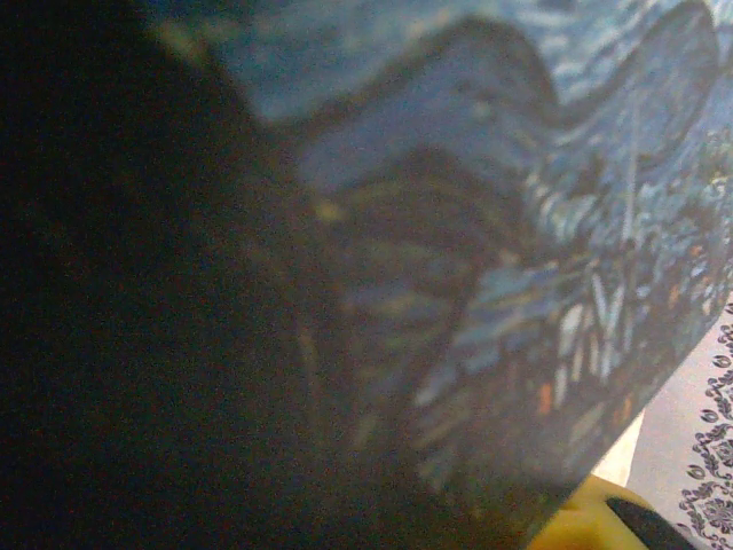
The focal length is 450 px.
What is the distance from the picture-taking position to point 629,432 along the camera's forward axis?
0.41 meters

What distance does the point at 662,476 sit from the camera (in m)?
0.47
